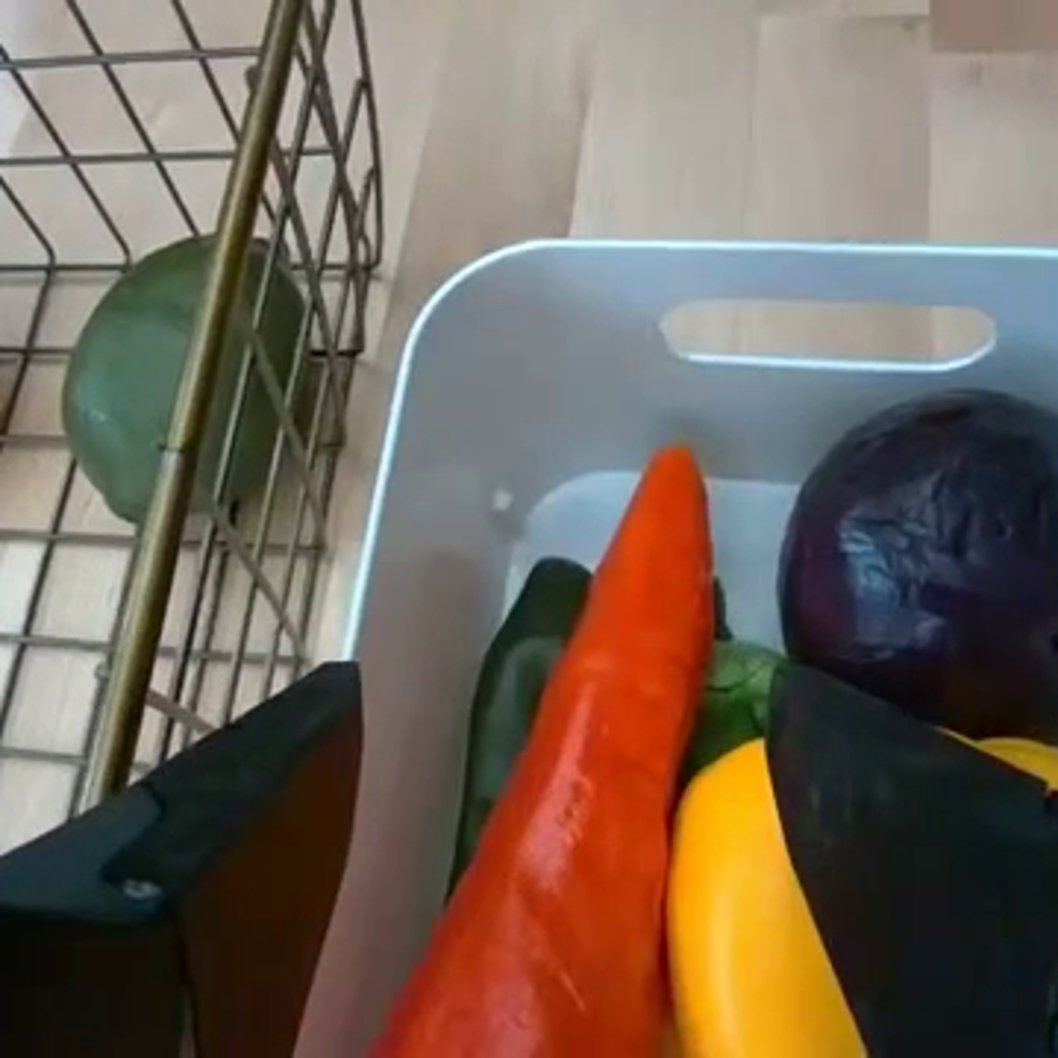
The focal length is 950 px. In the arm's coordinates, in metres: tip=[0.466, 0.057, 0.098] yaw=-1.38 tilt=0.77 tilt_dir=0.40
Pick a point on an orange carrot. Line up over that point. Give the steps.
Orange carrot: at (601, 768)
Spot straight below the gripper: (607, 767)
Gap right in the image: about -0.002 m
Gap up in the image: about -0.001 m
Image right, in the arm's axes = (cos(yaw), sin(yaw)) = (cos(-1.38), sin(-1.38)) = (0.190, -0.982)
Image up, in the arm's axes = (-sin(yaw), cos(yaw)) = (0.982, 0.190)
Move = gap right * image right + gap up * image up = -0.002 * (0.190, -0.982) + (-0.001) * (0.982, 0.190) = (-0.001, 0.002) m
Target = tip + move = (0.466, 0.057) + (-0.001, 0.002) = (0.465, 0.059) m
Distance to move = sqrt((-0.001)^2 + 0.002^2) = 0.002 m
Lined up before moving (within 0.02 m)? 0.002 < 0.02, so yes
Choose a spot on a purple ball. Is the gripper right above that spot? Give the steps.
Purple ball: at (968, 559)
Spot straight below the gripper: (607, 767)
Gap right in the image: about 0.058 m
Gap up in the image: about 0.031 m
Image right, in the arm's axes = (cos(yaw), sin(yaw)) = (cos(-1.38), sin(-1.38)) = (0.190, -0.982)
Image up, in the arm's axes = (-sin(yaw), cos(yaw)) = (0.982, 0.190)
Move = gap right * image right + gap up * image up = 0.058 * (0.190, -0.982) + 0.031 * (0.982, 0.190) = (0.041, -0.051) m
Target = tip + move = (0.466, 0.057) + (0.041, -0.051) = (0.507, 0.006) m
Distance to move = sqrt(0.041^2 + (-0.051)^2) = 0.065 m
Lined up (within 0.02 m)? 0.065 >= 0.02, so no
